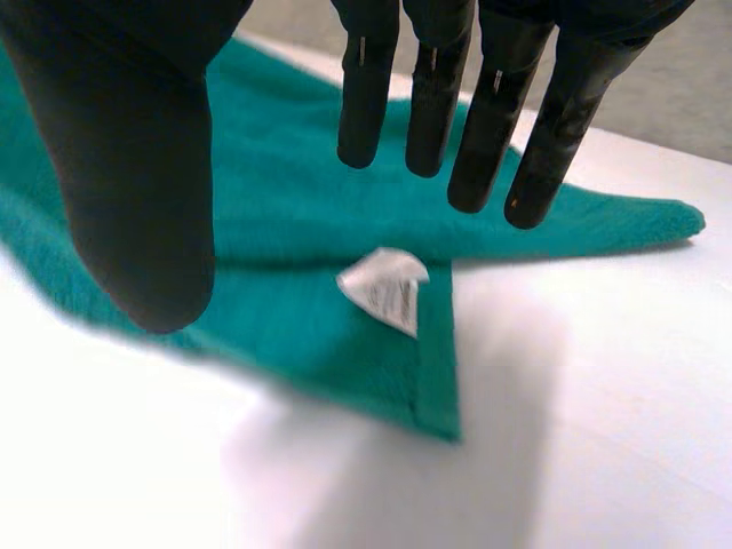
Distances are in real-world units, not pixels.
What's the length of the vector from pixel 649,108 to pixel 701,193? Round it.
It comes to 17 cm.
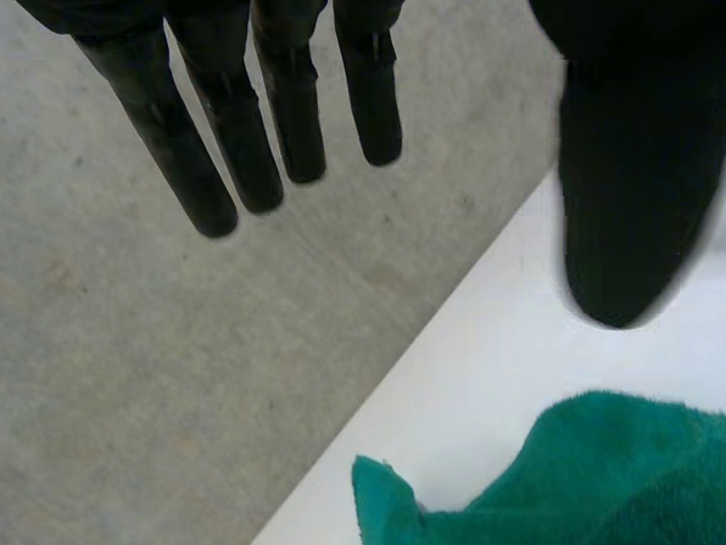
What's the length of the vector from pixel 151,427 to pixel 126,373? Round it.
It comes to 8 cm.
